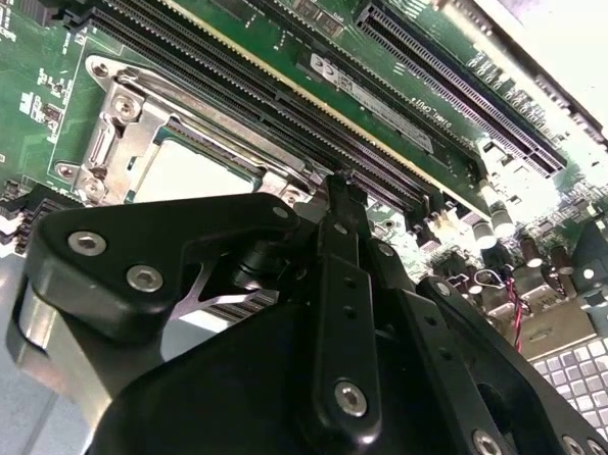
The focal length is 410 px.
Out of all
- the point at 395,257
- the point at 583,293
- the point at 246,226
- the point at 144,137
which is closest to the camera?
the point at 246,226

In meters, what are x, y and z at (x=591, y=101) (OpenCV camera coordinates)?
(0.043, -0.019, 0.059)

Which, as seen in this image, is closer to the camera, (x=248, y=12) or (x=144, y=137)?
(x=248, y=12)

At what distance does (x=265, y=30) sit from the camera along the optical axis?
0.348ft

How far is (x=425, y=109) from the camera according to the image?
13.8cm

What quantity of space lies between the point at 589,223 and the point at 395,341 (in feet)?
0.424

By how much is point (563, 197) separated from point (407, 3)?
0.335 feet

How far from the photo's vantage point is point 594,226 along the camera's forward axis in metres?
0.167

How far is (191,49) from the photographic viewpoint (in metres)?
0.124

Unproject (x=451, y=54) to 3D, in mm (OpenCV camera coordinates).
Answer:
(45, -53, 122)

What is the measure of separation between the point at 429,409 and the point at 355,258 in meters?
0.046

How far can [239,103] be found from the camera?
13.7 cm

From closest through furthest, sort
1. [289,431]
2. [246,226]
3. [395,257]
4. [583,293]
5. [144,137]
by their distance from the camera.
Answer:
1. [289,431]
2. [246,226]
3. [395,257]
4. [144,137]
5. [583,293]

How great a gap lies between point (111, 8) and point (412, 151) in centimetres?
9.7

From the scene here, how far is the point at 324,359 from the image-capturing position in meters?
0.069

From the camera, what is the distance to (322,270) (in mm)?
94

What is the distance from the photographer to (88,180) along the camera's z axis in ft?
0.540

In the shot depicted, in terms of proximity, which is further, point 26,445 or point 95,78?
point 26,445

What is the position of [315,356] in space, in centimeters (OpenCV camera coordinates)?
(0.2, 2.2, 7.0)

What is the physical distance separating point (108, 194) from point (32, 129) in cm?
3.7

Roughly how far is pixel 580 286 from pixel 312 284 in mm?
145

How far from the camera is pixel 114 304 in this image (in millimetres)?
68

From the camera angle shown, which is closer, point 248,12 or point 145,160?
point 248,12
